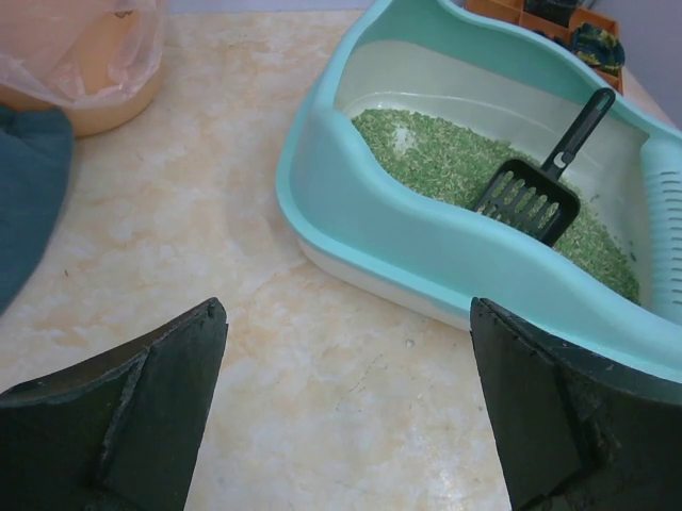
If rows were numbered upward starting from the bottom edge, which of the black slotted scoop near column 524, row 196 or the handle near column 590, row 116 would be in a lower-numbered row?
The black slotted scoop.
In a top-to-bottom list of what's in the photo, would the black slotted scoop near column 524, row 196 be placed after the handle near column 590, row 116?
Yes.
